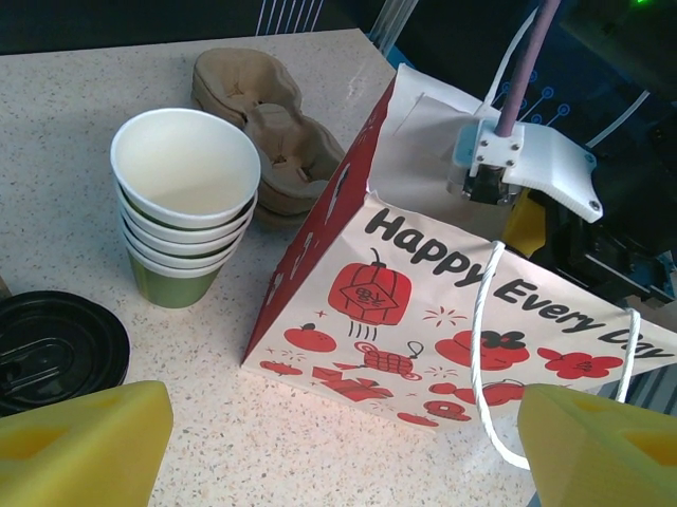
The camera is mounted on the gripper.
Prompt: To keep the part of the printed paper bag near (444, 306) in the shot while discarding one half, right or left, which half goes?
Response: left

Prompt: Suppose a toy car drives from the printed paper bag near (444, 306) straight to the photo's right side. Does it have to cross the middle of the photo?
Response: no

